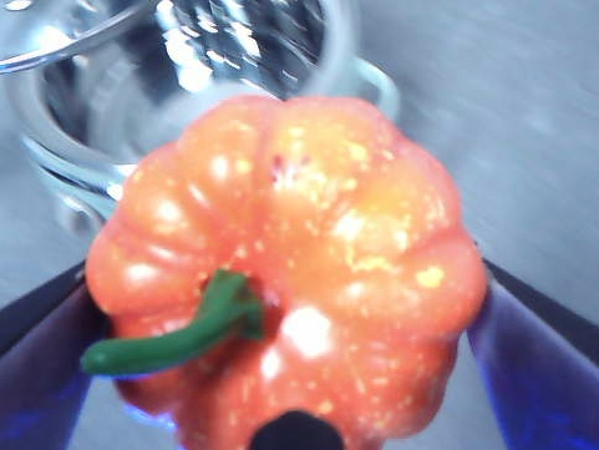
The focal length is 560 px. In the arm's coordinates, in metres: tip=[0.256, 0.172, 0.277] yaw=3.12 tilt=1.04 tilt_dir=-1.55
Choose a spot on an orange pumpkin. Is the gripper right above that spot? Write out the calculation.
Orange pumpkin: at (304, 236)
Spot straight below the gripper: (287, 266)
Offset right in the image ≈ 0.005 m
Offset up in the image ≈ -0.018 m (measured parallel to the ground, though from here the point appears above the landing spot)
Image right, in the arm's axes = (cos(yaw), sin(yaw)) = (cos(3.12), sin(3.12)) = (-1.000, 0.022)
Image up, in the arm's axes = (-sin(yaw), cos(yaw)) = (-0.022, -1.000)
Move = offset right × image right + offset up × image up = 0.005 × (-1.000, 0.022) + (-0.018) × (-0.022, -1.000) = (-0.005, 0.018) m
Target = tip + move = (0.256, 0.172) + (-0.005, 0.018) = (0.251, 0.190) m
Length of the move = √((-0.005)² + 0.018²) = 0.019 m
Lined up (within 0.02 m)? 0.019 < 0.02, so yes
